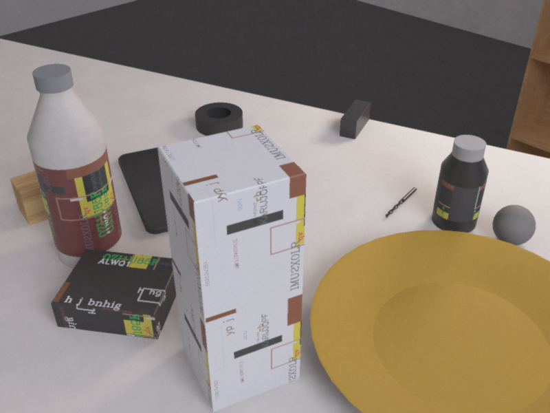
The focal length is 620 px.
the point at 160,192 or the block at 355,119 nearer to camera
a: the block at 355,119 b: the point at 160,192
b

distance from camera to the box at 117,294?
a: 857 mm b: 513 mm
b

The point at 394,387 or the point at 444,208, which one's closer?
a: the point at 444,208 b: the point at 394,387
b

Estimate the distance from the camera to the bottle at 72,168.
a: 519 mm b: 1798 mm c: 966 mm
a

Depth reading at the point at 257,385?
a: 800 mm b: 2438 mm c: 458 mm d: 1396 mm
c

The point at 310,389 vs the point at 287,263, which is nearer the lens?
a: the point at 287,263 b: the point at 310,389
a

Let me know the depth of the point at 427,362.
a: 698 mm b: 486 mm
b

